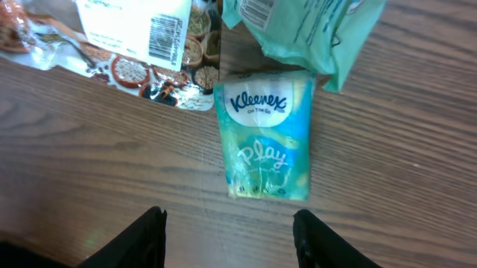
**Question:** I need the length of the barcode @ <166, 24>. [cm] A rough figure will do. Leave out the unit.
**Answer:** 2

**Question:** Give your best guess for how wide the teal packet @ <264, 100> is. [cm] A rough figure will do. Leave out the unit.
**Answer:** 5

**Question:** Along whichever side is longest, how long is the teal packet @ <264, 100>, in cm? A rough figure will do. Leave out the unit.
**Answer:** 7

**Question:** please estimate depth for the teal packet @ <264, 100>
[cm] A rough figure will do. Leave out the unit.
**Answer:** 12

**Question:** Give me the depth of the barcode @ <166, 24>. [cm] A rough figure will do. Leave out the unit.
**Answer:** 12

